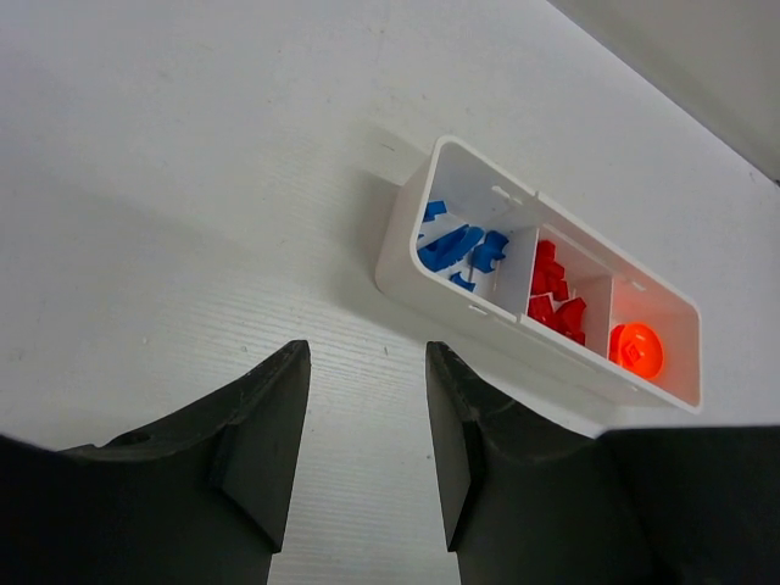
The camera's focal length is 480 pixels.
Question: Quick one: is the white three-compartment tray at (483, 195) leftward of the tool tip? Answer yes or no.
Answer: no

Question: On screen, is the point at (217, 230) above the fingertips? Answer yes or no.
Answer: yes

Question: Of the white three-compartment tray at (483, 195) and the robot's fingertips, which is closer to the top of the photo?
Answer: the white three-compartment tray at (483, 195)

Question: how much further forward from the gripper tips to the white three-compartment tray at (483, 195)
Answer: 18.7 centimetres

